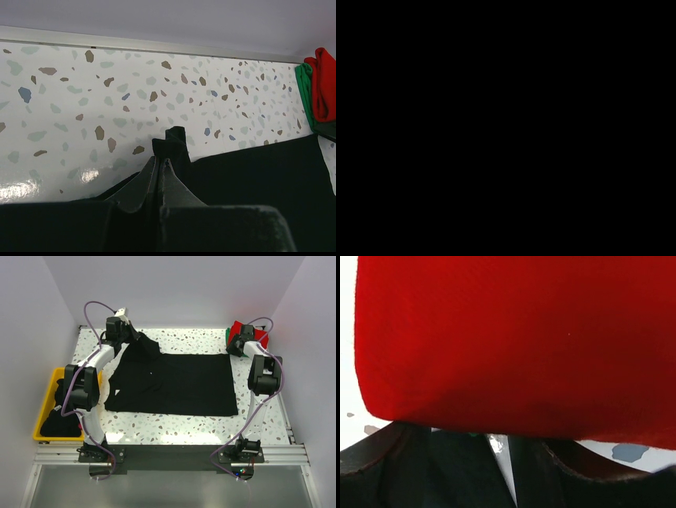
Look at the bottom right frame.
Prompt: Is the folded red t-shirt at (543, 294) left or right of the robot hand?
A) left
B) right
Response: B)

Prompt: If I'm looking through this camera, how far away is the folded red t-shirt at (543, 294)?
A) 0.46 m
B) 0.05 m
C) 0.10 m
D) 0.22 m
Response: C)

